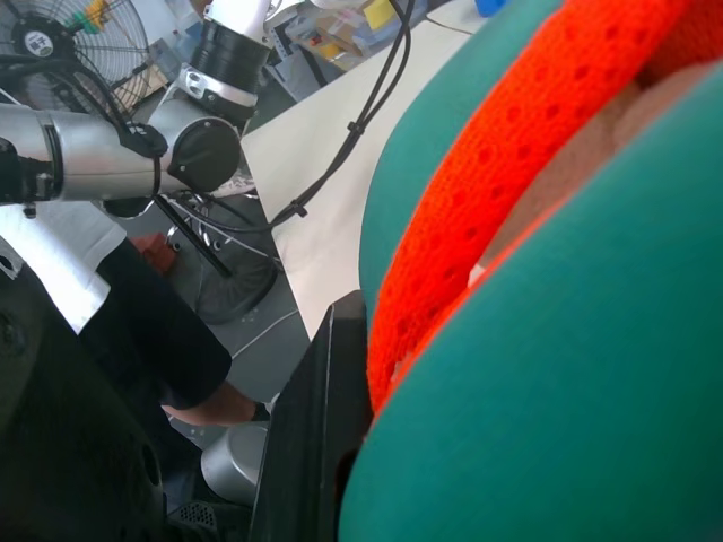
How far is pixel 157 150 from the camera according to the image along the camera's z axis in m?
0.338

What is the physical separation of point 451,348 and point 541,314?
0.036 ft

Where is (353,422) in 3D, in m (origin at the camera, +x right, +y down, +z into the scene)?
(0.000, 0.022, 0.064)

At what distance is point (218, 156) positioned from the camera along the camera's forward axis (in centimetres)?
36.5

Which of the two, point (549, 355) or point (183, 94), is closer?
point (549, 355)

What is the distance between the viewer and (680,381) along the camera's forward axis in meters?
0.049

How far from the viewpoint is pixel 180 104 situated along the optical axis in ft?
1.154

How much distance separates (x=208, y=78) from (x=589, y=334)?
14.33 inches

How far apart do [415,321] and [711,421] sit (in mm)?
36

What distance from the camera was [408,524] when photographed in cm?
5.3

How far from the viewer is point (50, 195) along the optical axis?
0.306m

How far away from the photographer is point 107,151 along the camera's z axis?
32.0cm

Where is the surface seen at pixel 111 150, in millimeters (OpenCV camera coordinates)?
(-178, -87, 322)

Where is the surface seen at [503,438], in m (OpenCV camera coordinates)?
(0.017, 0.019, 0.051)

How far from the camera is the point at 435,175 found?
6.5 cm

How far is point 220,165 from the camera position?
14.59 inches

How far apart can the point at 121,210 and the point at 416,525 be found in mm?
370

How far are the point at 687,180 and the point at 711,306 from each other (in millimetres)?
16

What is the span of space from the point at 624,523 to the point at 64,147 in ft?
1.185

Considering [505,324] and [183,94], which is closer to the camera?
[505,324]

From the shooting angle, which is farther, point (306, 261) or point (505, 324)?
point (306, 261)
